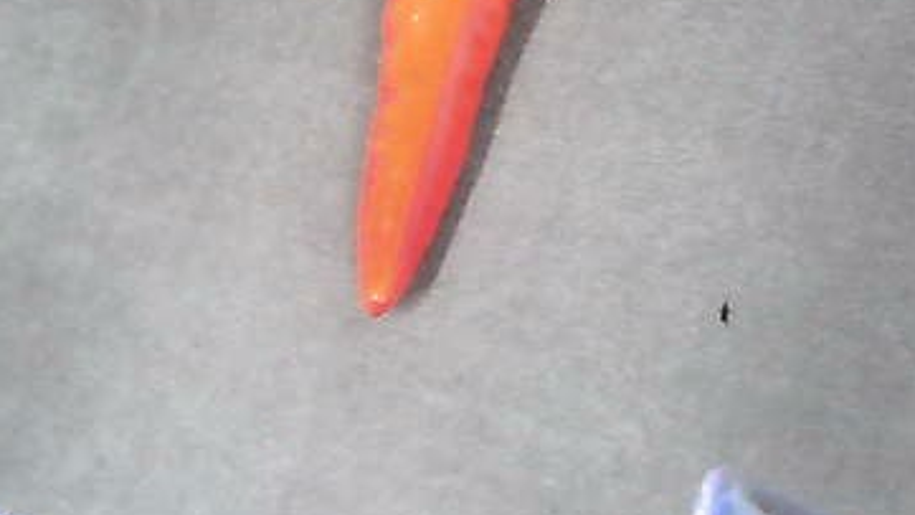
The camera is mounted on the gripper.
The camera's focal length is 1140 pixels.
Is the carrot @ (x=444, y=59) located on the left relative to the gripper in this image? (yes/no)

No.

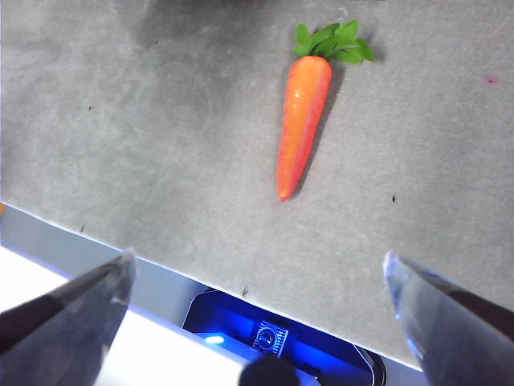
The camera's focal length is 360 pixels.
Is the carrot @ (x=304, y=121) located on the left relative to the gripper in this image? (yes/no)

No.

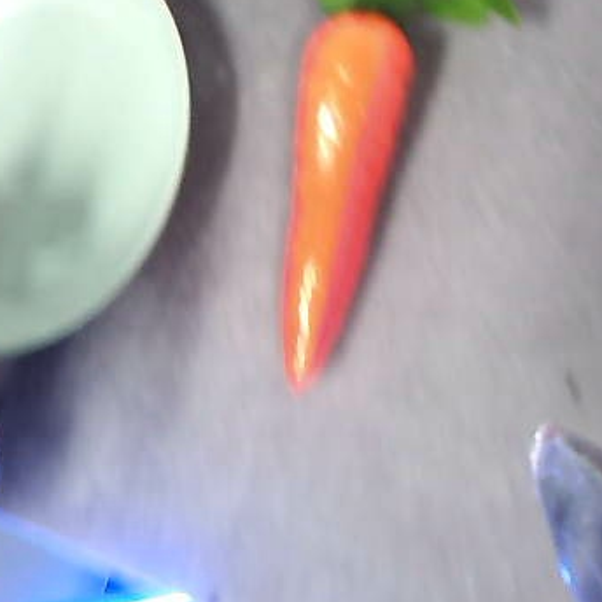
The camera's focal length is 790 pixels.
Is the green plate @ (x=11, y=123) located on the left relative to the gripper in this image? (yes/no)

Yes.

